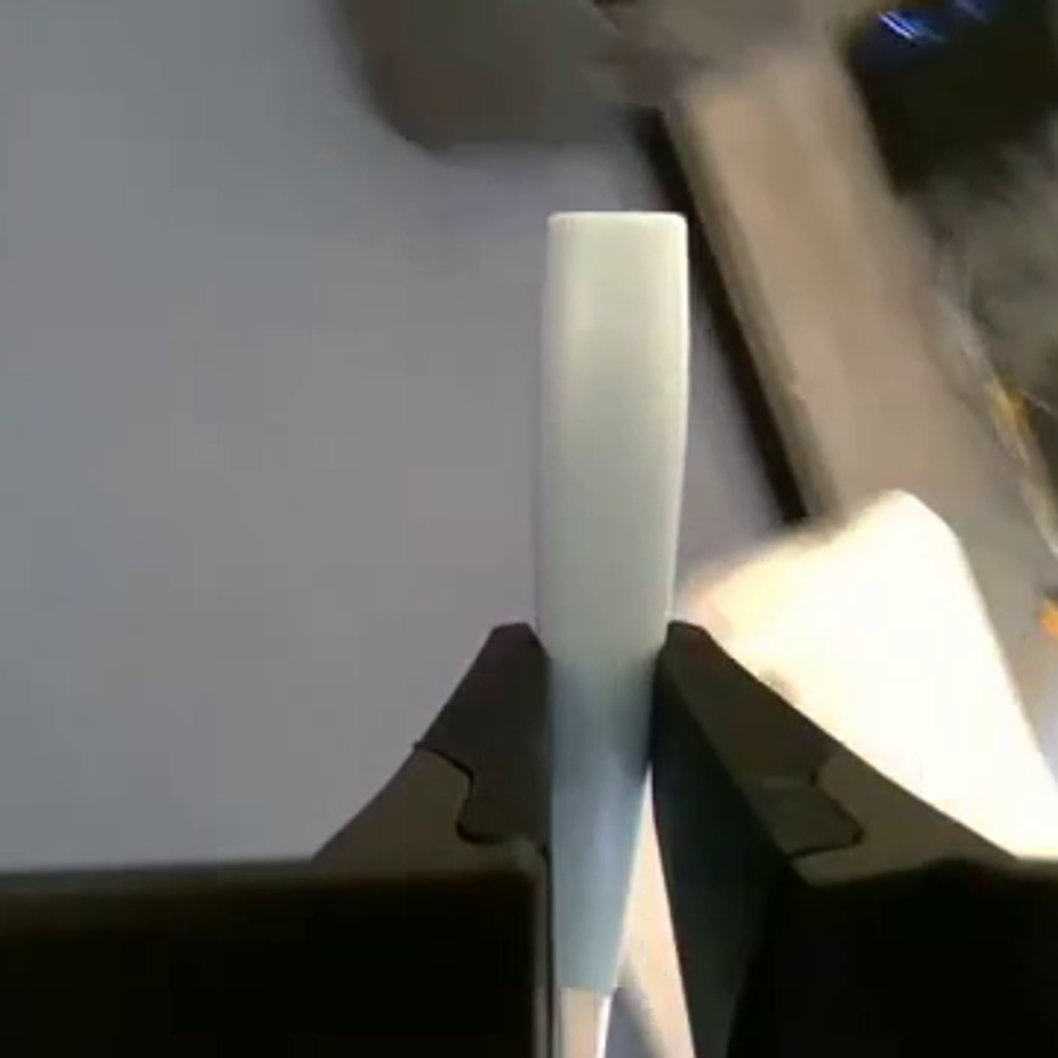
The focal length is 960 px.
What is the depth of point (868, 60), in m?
2.467
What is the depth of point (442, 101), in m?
0.288
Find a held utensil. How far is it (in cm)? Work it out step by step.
Pixel: (612, 468)
Edges: (537, 632), (664, 635)
Span in pixels = √((664 − 537)² + (635 − 632)²) = 127 px
Actual span ≈ 1.3 cm
Depth = focal length × actual span / span in pixels = 960 × 1.3 / 127 = 9.8 cm
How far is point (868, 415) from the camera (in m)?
2.167
